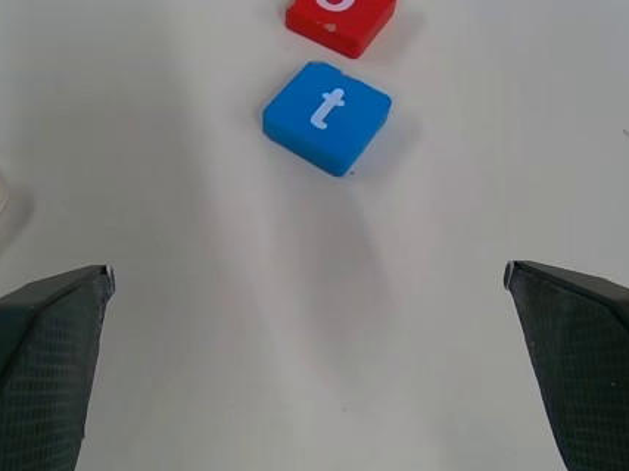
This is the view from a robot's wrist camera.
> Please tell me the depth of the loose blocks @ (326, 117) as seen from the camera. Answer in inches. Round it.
7
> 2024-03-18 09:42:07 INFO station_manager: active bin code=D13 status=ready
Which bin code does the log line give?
Bin code D13
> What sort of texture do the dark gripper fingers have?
They have a fine, mesh-like grid texture.
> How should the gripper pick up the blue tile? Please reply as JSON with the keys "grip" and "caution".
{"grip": "turn to line up with two opposite sides and close gently", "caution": "avoid bumping the red tile nearby"}
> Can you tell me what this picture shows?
A blue tile with a white letter t and a partly visible red tile lie on a pale surface, with two dark gripper fingers at the lower edges.
